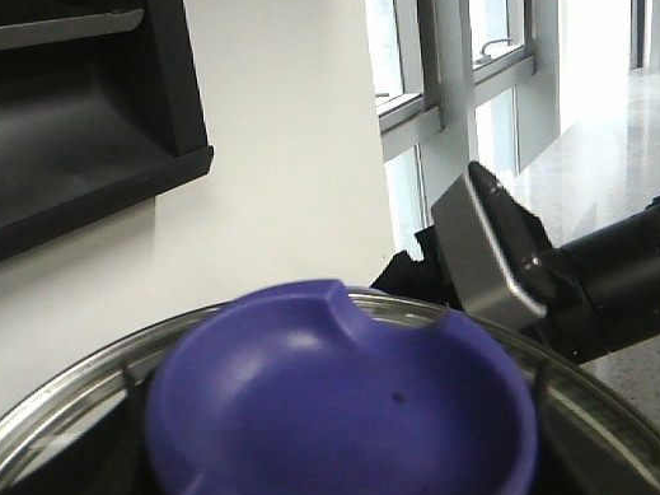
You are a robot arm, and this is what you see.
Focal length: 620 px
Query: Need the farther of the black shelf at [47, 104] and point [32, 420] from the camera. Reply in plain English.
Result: Of the black shelf at [47, 104] and point [32, 420], the one with the larger depth is the black shelf at [47, 104].
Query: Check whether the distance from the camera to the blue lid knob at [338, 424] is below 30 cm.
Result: Yes.
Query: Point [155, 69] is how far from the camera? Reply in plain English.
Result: The camera's distance to point [155, 69] comes out to 44.9 cm.
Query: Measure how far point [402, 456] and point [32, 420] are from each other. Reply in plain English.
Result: As the crow flies, point [402, 456] to point [32, 420] is 10.4 cm.
